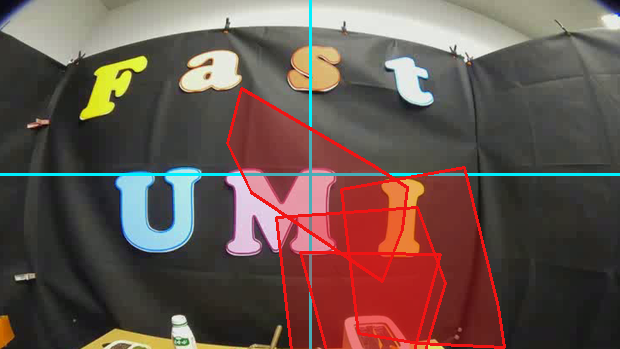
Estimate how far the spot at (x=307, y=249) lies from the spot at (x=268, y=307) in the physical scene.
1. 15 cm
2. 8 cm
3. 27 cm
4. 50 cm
3.
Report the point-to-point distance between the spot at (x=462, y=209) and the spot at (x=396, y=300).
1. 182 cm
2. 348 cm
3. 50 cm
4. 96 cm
3.
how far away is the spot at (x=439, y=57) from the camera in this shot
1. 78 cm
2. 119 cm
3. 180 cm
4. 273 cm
2.
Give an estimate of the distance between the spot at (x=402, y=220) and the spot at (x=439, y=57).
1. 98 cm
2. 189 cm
1.
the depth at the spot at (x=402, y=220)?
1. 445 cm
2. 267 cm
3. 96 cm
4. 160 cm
3.
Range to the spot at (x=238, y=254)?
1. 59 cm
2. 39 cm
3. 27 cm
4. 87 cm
4.
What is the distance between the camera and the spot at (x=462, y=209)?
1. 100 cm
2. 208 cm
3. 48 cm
1.
